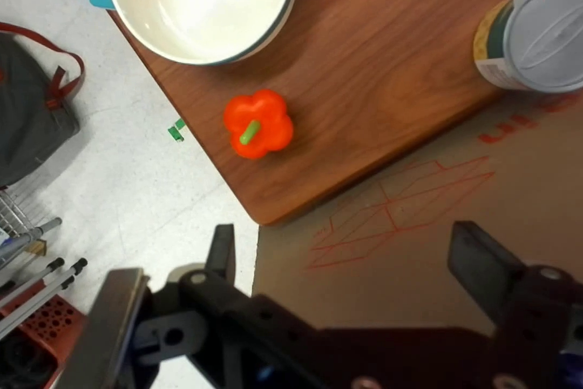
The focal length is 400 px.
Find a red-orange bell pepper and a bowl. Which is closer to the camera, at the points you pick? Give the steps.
Red-orange bell pepper: pixel (257, 119), depth ~ 26.9 cm
Bowl: pixel (197, 31), depth ~ 30.9 cm
Compare the depths: 26.9 < 30.9
Closer to the camera: red-orange bell pepper
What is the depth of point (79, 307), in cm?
126.3
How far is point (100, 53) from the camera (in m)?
1.040
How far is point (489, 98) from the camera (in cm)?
29.3
